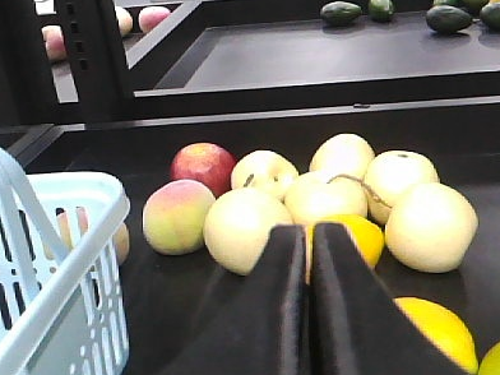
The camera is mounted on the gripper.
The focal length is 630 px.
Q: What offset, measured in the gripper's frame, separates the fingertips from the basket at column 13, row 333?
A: 14.6 cm to the left, 15.0 cm down, 16.2 cm forward
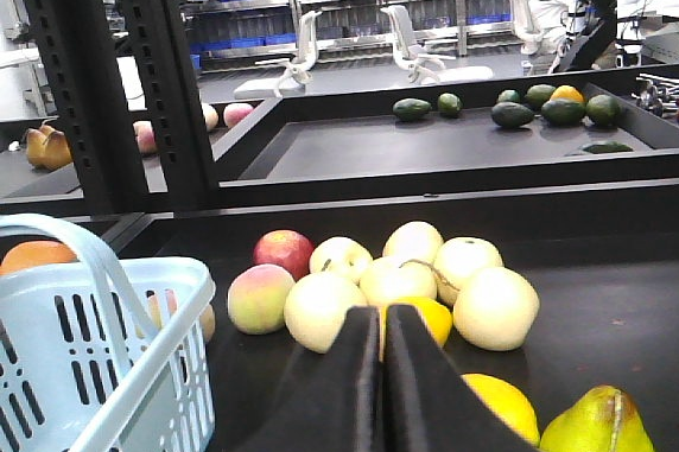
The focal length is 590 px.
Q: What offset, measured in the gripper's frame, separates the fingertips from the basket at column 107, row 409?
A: 14.4 cm to the left, 14.9 cm down, 15.9 cm forward
